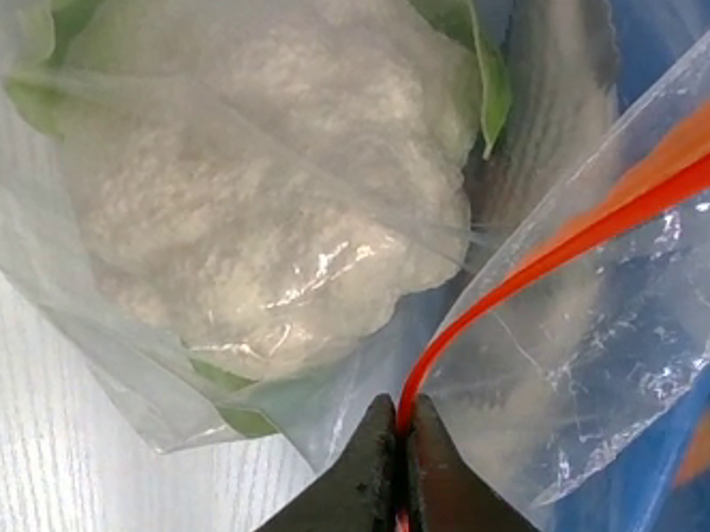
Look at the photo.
how much further back is the point at [16, 22] compared to the point at [454, 509]
In centimetres, please. Format: JSON Answer: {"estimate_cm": 11.6}
The point at [107, 127] is how far from the camera in centimetres? Format: JSON Answer: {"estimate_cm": 16.7}
What's the distance from my viewpoint to the point at [240, 169] in centimetres? Format: JSON Answer: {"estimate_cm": 16.9}
Where along the depth axis is the point at [142, 154], counting from the camera in centimetres? Format: JSON Answer: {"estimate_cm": 16.5}
At what distance from the camera does the point at [247, 92] appear in centimetres? Format: JSON Answer: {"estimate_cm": 16.7}
Estimate the real-world distance between the point at [107, 127] and the point at [16, 22]. In centimetres, please. Format: JSON Answer: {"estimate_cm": 6.2}
camera to the point at [133, 178] distance pls
In centimetres, please. Format: JSON Answer: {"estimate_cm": 16.6}
